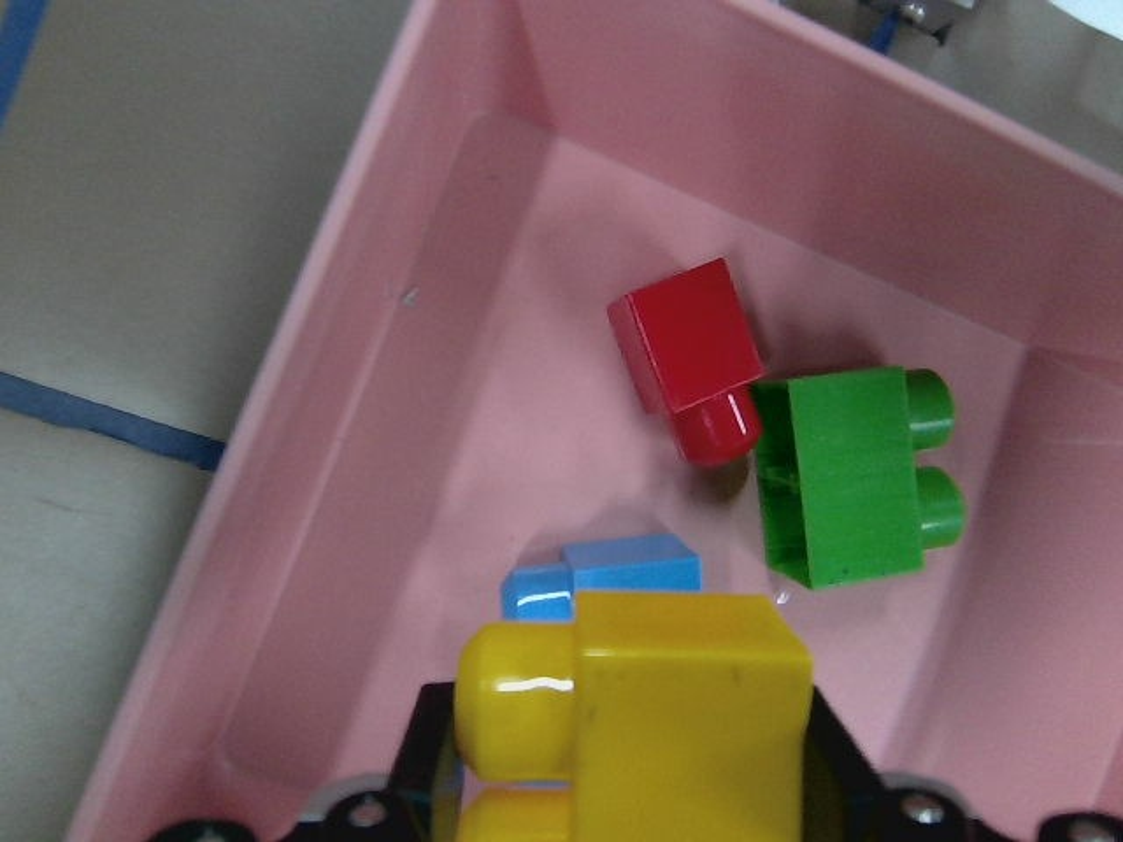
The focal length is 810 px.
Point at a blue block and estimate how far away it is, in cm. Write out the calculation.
Pixel: (606, 576)
Edge pixels: (500, 597), (693, 553)
Size in the image = √((693 - 500)² + (597 - 553)²) = 198 px
Real size ≈ 6.0 cm
Distance from the camera = focal length × real size / size in the image = 810 × 6.0 / 198 = 24.5 cm
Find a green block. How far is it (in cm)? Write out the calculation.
Pixel: (851, 476)
Edge pixels: (847, 371), (869, 580)
Size in the image = √((869 - 847)² + (580 - 371)²) = 210 px
Real size ≈ 6.3 cm
Distance from the camera = focal length × real size / size in the image = 810 × 6.3 / 210 = 24.3 cm
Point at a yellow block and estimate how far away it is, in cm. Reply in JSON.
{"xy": [641, 711], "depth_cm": 12.6}
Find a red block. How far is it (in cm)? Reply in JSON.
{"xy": [688, 351], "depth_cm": 23.4}
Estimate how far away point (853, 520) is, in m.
0.241
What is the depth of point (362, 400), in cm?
25.0
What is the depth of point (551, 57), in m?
0.206
